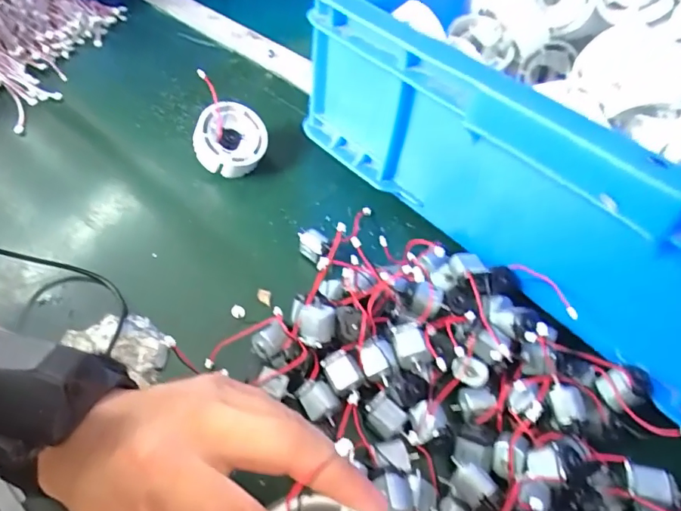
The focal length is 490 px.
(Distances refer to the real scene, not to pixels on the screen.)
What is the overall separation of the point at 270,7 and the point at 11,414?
60.7cm

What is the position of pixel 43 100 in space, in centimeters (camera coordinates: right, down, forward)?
(-27.9, -14.6, 44.1)

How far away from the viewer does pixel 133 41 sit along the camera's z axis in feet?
1.70

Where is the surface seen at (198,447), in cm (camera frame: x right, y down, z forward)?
(-5.1, 6.8, 17.1)

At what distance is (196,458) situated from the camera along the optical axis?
168 mm

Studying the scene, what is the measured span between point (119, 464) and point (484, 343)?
0.660 feet

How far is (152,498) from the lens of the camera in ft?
0.52

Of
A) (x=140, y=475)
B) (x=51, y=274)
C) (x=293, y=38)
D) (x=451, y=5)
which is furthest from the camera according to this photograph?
(x=293, y=38)

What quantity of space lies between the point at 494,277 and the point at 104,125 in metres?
0.36

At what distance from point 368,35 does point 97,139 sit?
0.27 meters

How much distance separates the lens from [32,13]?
500 mm

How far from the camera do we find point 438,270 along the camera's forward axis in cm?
32.8

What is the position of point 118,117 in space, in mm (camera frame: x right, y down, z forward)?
(-206, -128, 441)

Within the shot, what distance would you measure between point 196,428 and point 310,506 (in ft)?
0.17

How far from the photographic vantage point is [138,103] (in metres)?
0.45

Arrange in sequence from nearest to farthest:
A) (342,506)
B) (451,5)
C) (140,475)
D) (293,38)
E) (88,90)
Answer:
(140,475)
(342,506)
(451,5)
(88,90)
(293,38)

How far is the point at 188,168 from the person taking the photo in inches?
16.14

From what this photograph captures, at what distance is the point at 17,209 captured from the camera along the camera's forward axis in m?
0.40

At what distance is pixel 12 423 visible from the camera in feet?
0.56

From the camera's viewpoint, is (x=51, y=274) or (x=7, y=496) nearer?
(x=7, y=496)

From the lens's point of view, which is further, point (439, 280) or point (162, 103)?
point (162, 103)

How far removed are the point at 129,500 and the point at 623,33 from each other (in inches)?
17.35

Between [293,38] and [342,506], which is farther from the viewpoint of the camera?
[293,38]
